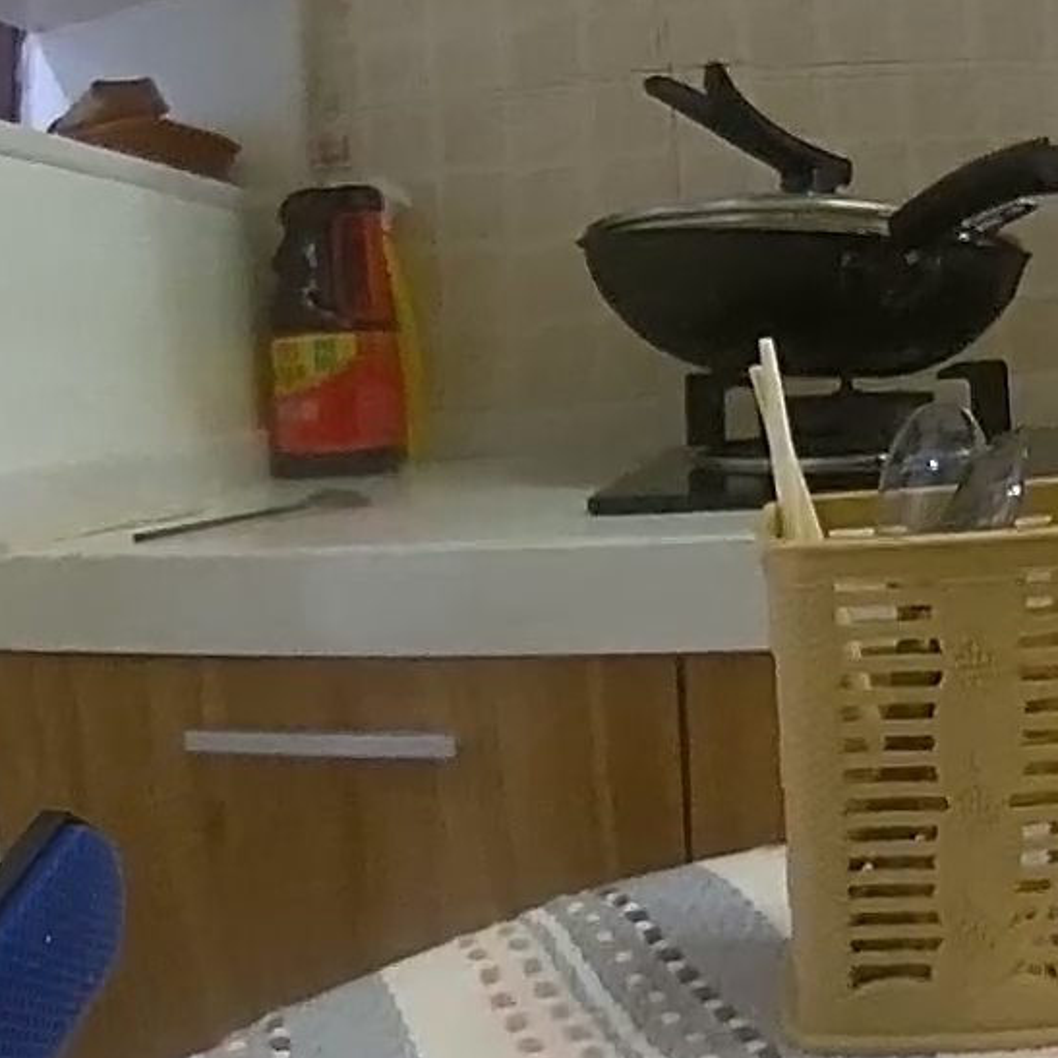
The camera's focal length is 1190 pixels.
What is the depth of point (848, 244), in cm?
65.8
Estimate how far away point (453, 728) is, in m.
0.544
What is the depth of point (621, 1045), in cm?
31.0
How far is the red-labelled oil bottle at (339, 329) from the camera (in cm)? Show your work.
Real size ~ 11.4 cm
Edge pixels: (269, 331), (407, 329)
Size in pixels = sqrt((407 - 269)**2 + (331 - 329)**2) = 138 px
Depth = focal length * real size / size in pixels = 1190 * 11.4 / 138 = 98.3 cm
